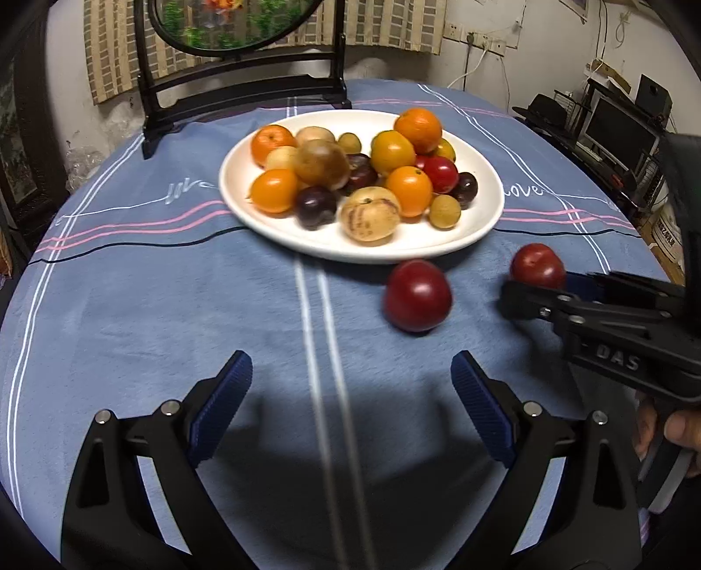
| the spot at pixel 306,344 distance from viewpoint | 14.5 centimetres |
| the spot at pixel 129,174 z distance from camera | 26.8 centimetres |
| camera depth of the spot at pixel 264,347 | 14.1 centimetres |
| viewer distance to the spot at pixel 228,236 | 18.2 centimetres |
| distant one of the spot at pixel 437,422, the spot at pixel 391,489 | the spot at pixel 437,422 |
